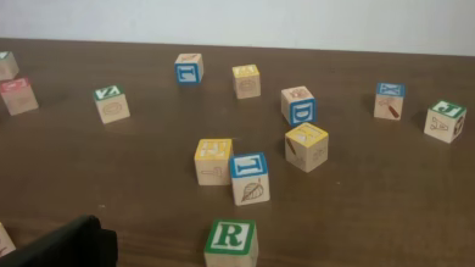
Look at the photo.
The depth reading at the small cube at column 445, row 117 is 405 millimeters.
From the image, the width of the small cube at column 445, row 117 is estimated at 36 millimeters.
